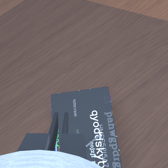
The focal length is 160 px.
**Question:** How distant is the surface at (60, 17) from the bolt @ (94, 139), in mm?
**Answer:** Around 320 millimetres

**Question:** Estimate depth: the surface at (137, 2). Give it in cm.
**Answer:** Around 40.0 centimetres

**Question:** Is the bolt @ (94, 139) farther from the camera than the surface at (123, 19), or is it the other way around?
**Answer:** The surface at (123, 19)

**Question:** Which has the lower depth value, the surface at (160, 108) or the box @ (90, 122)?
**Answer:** The box @ (90, 122)

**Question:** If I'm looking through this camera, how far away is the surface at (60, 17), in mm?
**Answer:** Around 415 millimetres

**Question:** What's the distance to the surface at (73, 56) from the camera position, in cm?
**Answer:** Around 36.3 centimetres

